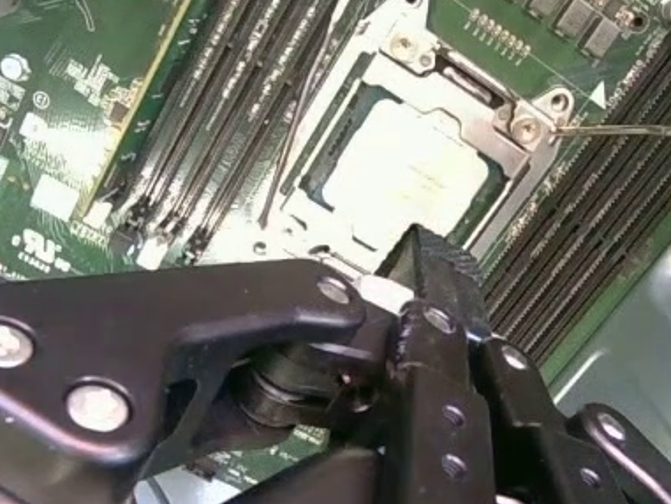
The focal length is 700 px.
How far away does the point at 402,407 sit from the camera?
9.3cm

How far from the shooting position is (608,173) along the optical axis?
9.01 inches

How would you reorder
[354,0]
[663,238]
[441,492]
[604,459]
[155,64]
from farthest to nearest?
1. [663,238]
2. [354,0]
3. [155,64]
4. [604,459]
5. [441,492]

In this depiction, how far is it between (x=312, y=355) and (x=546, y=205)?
149 millimetres

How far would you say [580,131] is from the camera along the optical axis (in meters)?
0.22

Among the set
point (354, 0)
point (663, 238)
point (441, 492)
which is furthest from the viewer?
point (663, 238)

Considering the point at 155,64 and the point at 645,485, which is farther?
the point at 155,64

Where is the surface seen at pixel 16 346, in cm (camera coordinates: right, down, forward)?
(-3.3, 1.0, 7.5)

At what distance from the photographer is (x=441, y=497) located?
0.08 meters

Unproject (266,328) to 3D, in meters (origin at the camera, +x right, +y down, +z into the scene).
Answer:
(-0.010, 0.011, 0.102)

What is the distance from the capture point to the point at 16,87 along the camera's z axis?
233mm

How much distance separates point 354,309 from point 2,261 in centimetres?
18.3

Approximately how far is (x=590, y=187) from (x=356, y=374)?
15.1cm

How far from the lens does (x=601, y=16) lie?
0.21m

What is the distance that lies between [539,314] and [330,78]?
11.1 centimetres

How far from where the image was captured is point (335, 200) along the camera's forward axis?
23.3cm

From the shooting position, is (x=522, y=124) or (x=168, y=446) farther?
(x=522, y=124)

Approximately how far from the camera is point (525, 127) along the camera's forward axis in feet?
0.73

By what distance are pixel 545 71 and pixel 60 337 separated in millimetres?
186

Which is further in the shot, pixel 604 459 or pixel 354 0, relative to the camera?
pixel 354 0

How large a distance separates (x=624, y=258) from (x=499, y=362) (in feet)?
0.43

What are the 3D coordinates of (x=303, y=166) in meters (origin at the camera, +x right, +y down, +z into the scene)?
(-0.010, -0.028, 0.233)

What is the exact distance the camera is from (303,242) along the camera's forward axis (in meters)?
0.24
